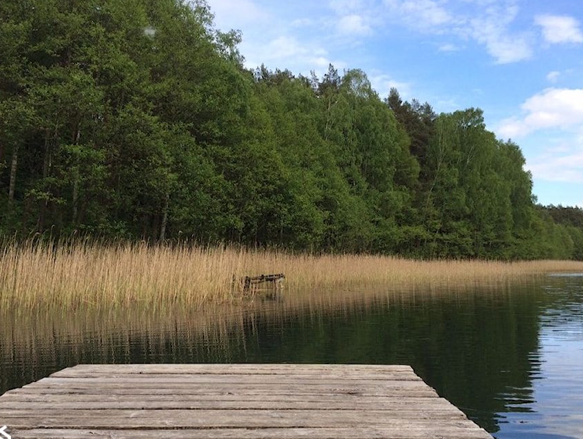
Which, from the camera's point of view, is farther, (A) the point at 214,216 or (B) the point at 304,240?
(B) the point at 304,240

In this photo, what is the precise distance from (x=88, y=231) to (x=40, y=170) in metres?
5.18

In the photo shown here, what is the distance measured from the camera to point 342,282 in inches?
946

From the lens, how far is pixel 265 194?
29349 millimetres

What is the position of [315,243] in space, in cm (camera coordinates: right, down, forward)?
(168, 171, 3659)

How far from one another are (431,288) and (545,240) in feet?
171

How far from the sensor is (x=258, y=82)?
48.2 metres

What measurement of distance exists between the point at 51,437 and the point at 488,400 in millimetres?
4685

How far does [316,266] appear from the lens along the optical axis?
22.9 m

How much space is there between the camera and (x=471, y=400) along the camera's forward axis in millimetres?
5792

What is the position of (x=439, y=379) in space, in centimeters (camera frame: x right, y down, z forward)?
(194, 209, 672)

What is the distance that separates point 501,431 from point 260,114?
26074 mm

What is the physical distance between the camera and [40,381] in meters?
4.31

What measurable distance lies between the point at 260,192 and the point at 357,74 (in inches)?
894

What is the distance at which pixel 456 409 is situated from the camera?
11.4 feet

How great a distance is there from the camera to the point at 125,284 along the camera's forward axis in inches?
537

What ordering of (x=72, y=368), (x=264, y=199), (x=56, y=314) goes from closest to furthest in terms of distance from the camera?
(x=72, y=368) → (x=56, y=314) → (x=264, y=199)

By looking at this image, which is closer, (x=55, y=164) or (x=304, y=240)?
(x=55, y=164)

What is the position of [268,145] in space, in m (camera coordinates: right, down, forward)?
(-1.28, -4.08, 28.62)

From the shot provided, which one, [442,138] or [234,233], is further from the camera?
[442,138]

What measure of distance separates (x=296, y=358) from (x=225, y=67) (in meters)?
21.9

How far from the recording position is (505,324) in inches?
469

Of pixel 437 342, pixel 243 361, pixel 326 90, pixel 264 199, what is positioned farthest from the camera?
pixel 326 90
